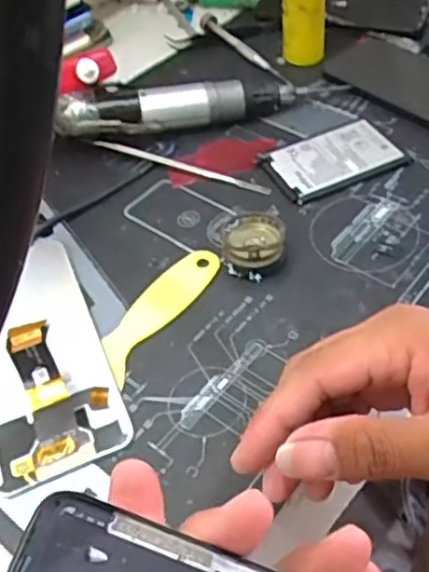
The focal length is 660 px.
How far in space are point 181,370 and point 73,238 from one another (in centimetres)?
12.7

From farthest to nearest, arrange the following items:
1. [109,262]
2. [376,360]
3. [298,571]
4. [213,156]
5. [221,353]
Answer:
[213,156]
[109,262]
[221,353]
[376,360]
[298,571]

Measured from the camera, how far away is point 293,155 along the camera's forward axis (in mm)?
479

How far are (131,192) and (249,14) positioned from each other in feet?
0.823

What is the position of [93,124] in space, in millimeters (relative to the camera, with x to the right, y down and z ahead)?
(-88, -117, 478)

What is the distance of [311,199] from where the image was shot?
45.1 cm

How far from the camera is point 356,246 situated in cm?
42.2

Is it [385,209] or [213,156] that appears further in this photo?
[213,156]

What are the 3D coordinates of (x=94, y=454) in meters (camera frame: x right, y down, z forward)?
(-0.060, 0.085, 0.344)

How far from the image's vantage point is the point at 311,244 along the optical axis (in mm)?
424

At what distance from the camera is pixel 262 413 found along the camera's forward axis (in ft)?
0.885

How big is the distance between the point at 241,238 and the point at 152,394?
0.367ft

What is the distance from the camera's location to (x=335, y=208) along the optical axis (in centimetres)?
45.0

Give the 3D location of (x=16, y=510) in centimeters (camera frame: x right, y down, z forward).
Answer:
(-9.5, 10.8, 32.9)

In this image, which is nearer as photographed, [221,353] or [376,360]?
[376,360]

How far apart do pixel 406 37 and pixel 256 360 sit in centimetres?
34.5

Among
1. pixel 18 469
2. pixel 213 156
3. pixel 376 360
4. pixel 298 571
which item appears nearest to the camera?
pixel 298 571

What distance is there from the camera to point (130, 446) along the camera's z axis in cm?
34.5

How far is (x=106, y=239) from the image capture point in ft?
1.462

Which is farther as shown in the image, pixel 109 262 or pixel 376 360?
pixel 109 262

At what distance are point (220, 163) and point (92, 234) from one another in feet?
0.351

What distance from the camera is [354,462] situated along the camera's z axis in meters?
0.244

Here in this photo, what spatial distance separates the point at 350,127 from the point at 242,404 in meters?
0.248
